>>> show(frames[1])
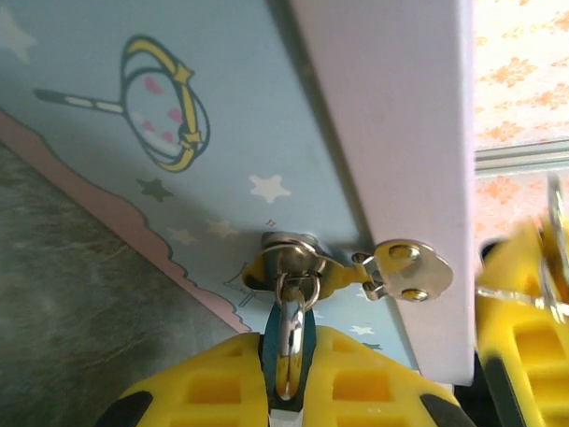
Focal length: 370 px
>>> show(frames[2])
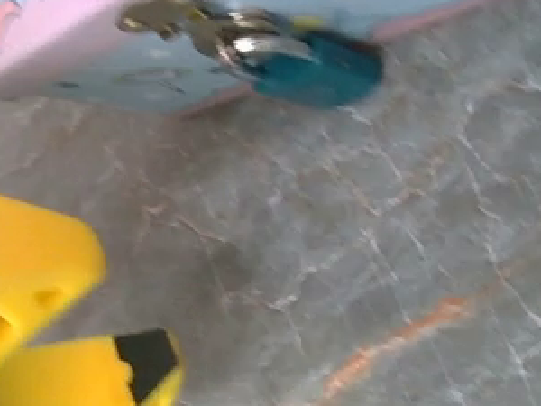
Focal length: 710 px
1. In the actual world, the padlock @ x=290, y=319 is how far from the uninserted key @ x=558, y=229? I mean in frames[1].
It comes to 7.4 cm.
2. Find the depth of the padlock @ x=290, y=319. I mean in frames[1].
Depth: 6.8 cm.
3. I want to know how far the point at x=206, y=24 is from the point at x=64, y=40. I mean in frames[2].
Roughly 3.3 cm.
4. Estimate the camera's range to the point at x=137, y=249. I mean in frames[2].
I'd estimate 26.9 cm.
